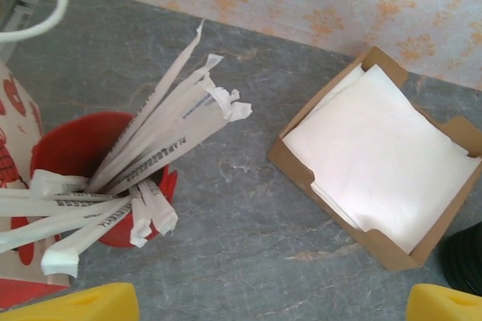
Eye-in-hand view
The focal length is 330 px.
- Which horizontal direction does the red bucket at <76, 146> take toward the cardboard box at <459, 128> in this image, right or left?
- right
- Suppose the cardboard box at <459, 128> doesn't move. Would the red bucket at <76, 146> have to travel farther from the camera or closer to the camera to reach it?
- farther
